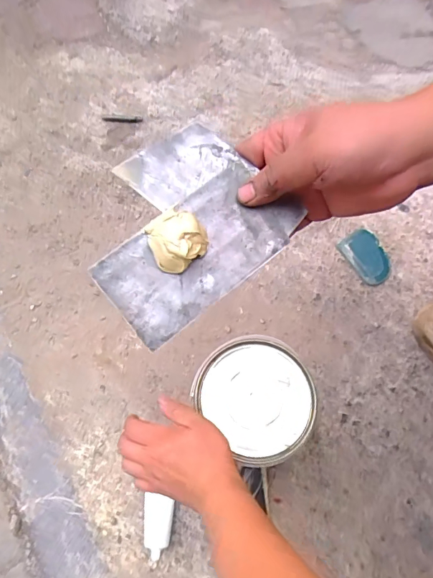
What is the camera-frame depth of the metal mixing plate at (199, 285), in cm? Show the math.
Edge pixels: (131, 327), (293, 200)
Physical size across the line of sight ≈ 15.0 cm
Apparent size = √((293 − 131)² + (327 − 200)²) = 206 px
Focal length ≈ 420 px
Depth = focal length × physical size ÷ apparent size = 420 × 15.0 ÷ 206 = 30.6 cm
